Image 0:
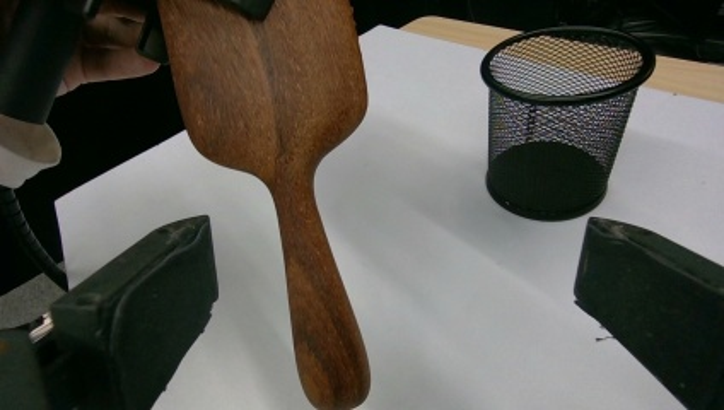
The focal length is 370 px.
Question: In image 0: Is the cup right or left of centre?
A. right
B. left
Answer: A

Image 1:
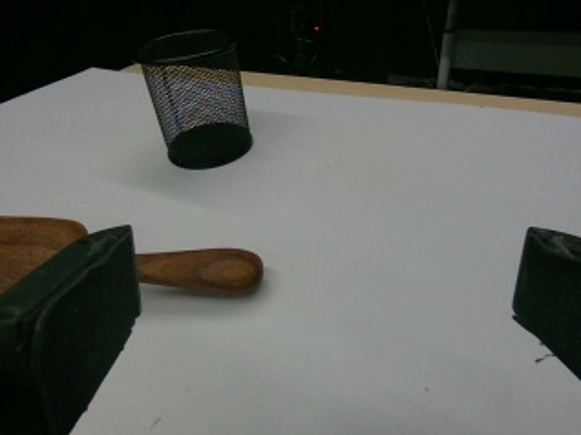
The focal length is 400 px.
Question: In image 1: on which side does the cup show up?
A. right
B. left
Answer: B

